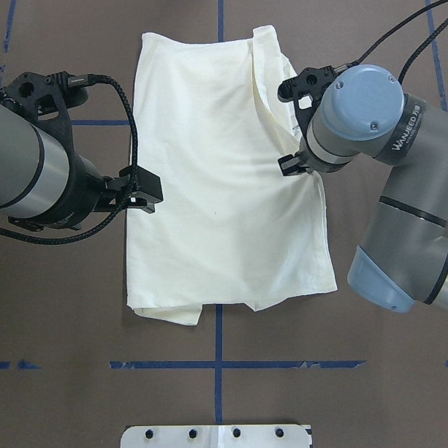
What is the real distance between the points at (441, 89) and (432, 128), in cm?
45.1
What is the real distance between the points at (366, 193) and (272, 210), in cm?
16.5
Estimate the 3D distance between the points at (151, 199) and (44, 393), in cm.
40.5
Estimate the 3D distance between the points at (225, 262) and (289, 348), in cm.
15.8
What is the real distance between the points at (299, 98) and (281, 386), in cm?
41.7
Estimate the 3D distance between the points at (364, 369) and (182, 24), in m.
0.68
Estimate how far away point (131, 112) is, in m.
0.88
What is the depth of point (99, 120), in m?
0.90
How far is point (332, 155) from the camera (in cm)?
61.9
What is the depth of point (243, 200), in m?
0.84
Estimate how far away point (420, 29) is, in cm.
97.6
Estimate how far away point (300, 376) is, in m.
0.76
